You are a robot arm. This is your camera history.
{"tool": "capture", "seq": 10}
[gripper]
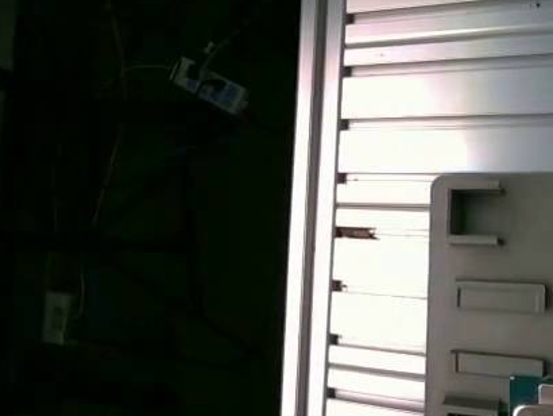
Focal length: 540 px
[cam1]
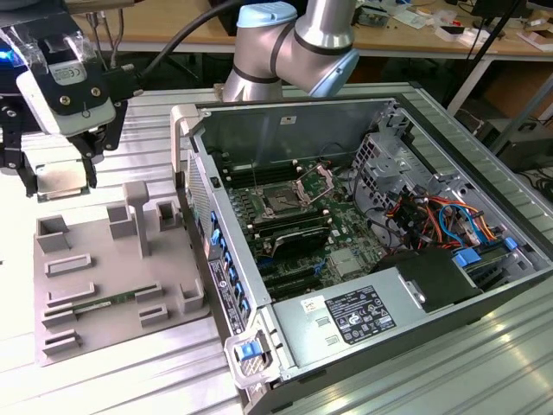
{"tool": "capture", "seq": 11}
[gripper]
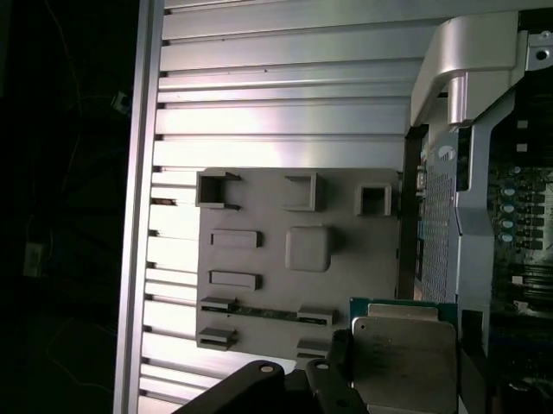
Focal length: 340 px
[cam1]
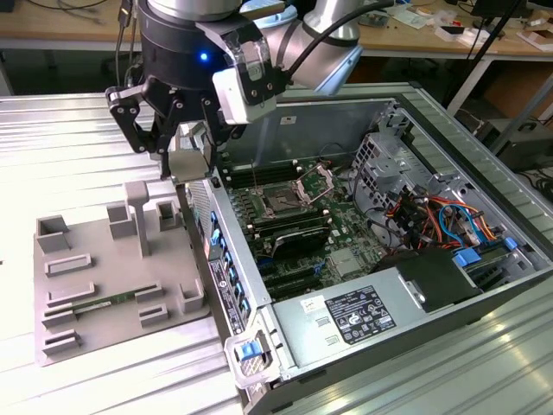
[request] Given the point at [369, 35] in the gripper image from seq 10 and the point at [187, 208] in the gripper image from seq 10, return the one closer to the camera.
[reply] the point at [369, 35] in the gripper image from seq 10
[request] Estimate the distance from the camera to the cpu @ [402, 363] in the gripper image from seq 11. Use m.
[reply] 0.12 metres
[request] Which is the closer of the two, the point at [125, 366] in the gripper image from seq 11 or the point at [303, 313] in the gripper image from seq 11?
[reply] the point at [303, 313] in the gripper image from seq 11
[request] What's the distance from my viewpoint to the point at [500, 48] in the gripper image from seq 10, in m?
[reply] 0.31 metres
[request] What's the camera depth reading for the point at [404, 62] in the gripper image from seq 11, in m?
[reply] 0.31 metres
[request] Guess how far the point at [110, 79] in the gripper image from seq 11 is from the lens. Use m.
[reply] 1.47 metres
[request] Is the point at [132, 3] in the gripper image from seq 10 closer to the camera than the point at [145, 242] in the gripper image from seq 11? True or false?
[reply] false
